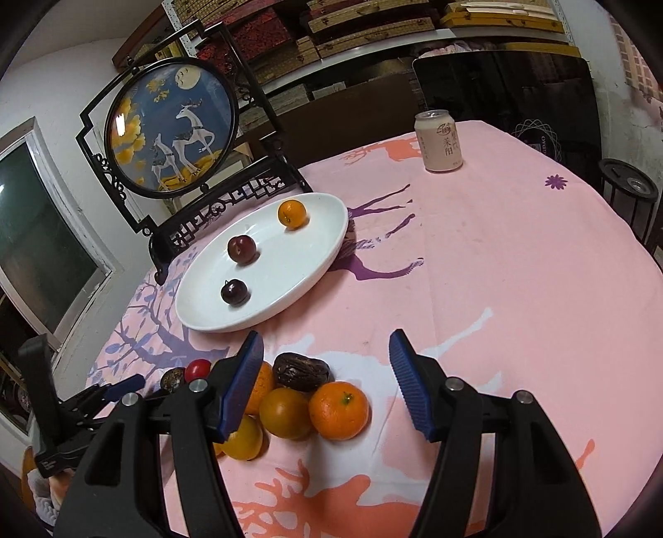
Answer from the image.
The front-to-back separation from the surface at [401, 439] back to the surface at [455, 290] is 0.06 meters.
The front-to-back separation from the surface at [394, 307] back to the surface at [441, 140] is 0.10 meters.
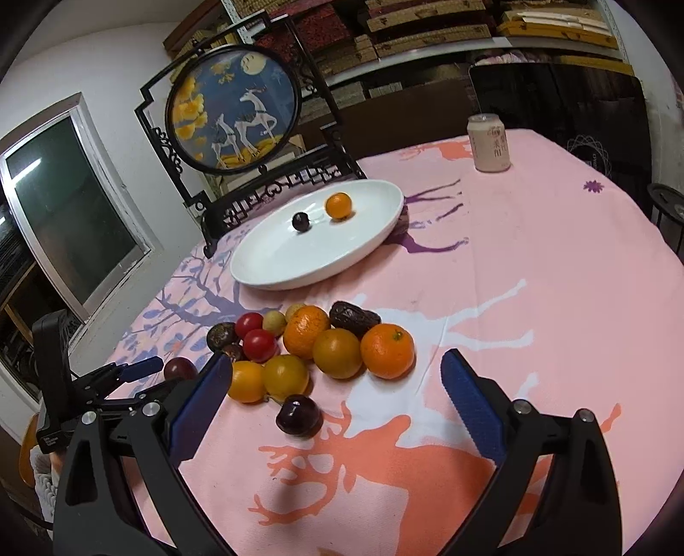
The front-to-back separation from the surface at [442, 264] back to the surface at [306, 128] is 0.91 meters.
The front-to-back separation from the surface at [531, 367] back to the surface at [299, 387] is 0.05 meters.
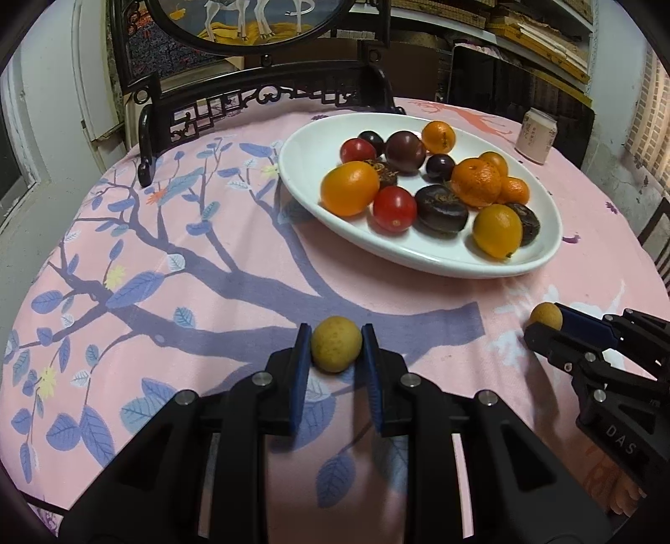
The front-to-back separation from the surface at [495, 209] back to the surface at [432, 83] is 0.70 meters.
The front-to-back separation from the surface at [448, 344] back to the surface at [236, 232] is 0.05 meters.
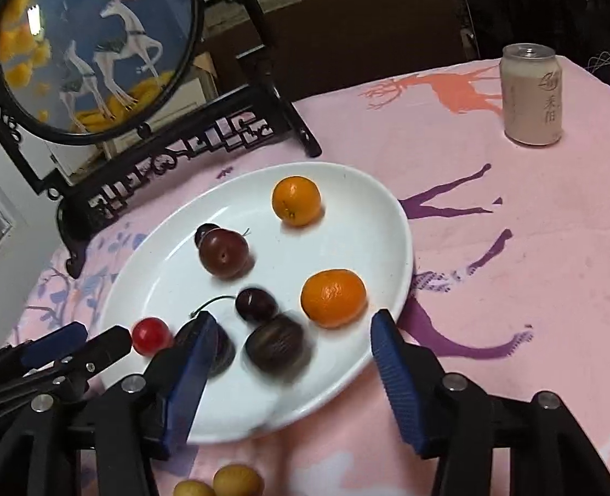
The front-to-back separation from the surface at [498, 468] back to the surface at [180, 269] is 0.19 meters.
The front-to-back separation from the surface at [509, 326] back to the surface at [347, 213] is 0.11 meters.
